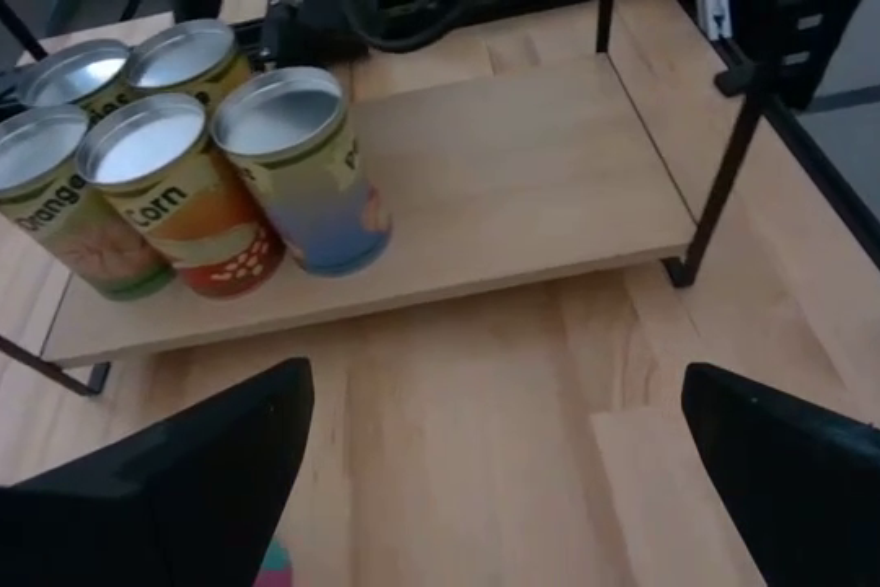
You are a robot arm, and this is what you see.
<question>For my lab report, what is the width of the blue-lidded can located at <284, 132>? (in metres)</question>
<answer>About 0.059 metres across.</answer>
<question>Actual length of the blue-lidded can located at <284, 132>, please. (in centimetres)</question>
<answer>Around 11.5 centimetres, longest side.</answer>
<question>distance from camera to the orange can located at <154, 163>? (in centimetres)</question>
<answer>Its depth is about 25.0 centimetres.</answer>
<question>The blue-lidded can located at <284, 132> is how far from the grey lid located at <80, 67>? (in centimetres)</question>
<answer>Looks like 16.9 centimetres.</answer>
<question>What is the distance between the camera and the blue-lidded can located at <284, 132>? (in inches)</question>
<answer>The camera is 10.0 inches from the blue-lidded can located at <284, 132>.</answer>
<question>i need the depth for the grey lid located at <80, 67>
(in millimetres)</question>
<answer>Close to 317 millimetres.</answer>
